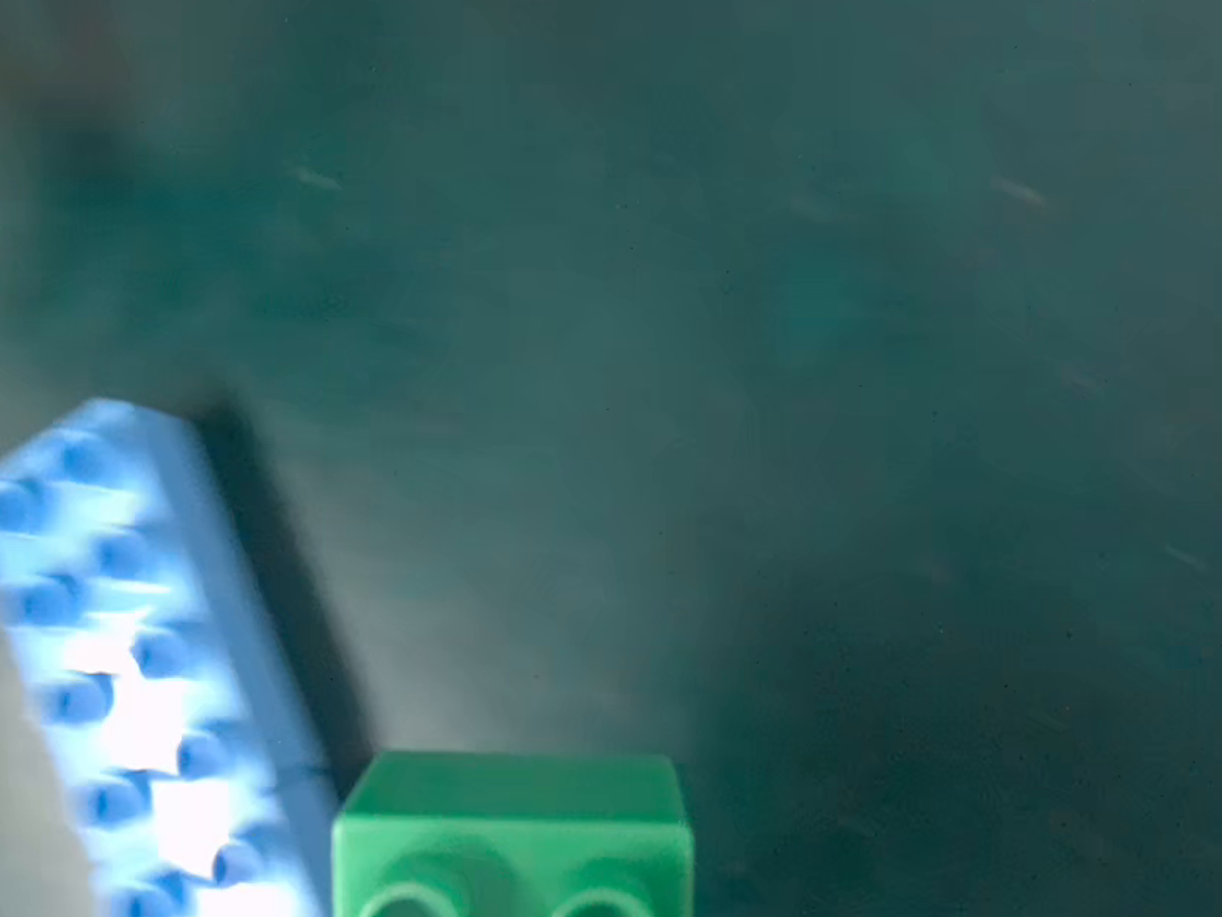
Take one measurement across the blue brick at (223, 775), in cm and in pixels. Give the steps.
Actual size: about 4.0 cm
Edge pixels: (76, 829), (315, 743)
Apparent size = sqrt((315 - 76)^2 + (829 - 743)^2) = 254 px
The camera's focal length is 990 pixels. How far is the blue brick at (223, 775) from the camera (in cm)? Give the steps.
Depth = focal length * actual size / apparent size = 990 * 4.0 / 254 = 15.6 cm
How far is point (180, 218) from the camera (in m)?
0.18
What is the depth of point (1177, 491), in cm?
14.4
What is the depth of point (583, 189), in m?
0.17
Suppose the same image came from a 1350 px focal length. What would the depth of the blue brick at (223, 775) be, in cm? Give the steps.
Depth = focal length * actual size / apparent size = 1350 * 4.0 / 254 = 21.3 cm
